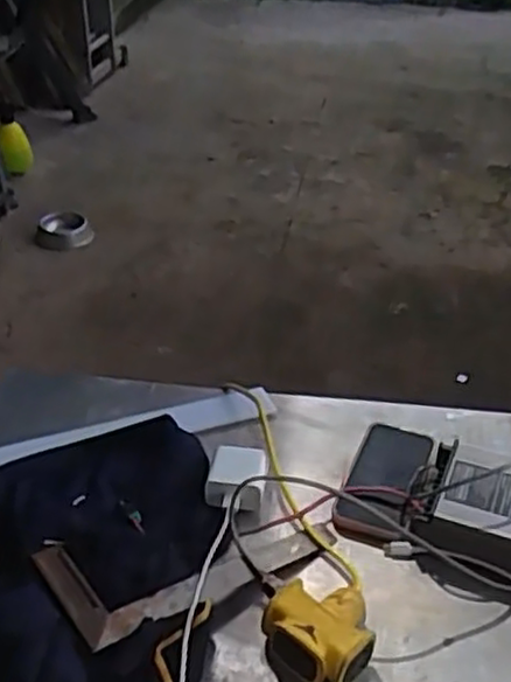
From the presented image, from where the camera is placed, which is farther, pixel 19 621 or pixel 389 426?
pixel 389 426

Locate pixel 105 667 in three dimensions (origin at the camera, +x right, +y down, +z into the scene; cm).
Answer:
(-11.3, 24.8, 60.1)

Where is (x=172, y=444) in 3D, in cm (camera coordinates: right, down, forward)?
(-8.6, 10.9, 83.3)

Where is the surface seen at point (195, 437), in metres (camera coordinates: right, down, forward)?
(-0.063, 0.103, 0.841)

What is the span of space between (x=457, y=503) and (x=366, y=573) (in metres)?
0.106

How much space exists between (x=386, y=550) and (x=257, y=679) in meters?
0.178

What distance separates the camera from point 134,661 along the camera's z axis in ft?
1.996

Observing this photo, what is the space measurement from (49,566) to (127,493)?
0.119 meters

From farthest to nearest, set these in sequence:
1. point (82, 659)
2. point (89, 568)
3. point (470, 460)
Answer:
point (470, 460)
point (89, 568)
point (82, 659)

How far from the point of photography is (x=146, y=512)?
0.751 m

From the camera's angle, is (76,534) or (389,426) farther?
(389,426)

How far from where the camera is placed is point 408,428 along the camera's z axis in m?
0.876

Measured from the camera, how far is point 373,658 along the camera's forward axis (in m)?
0.654

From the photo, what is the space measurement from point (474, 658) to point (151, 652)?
0.264 metres

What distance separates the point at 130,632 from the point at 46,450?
0.861 ft

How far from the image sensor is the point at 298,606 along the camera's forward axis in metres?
0.647

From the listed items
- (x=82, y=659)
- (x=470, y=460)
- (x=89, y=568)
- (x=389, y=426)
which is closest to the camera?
(x=82, y=659)

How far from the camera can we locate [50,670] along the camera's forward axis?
23.60 inches

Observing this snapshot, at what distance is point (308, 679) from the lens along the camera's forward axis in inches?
24.71

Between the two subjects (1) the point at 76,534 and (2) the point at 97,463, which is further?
(2) the point at 97,463

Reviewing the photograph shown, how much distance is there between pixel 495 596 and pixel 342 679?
173 mm

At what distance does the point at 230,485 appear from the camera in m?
0.767

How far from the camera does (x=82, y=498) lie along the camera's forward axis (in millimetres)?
759
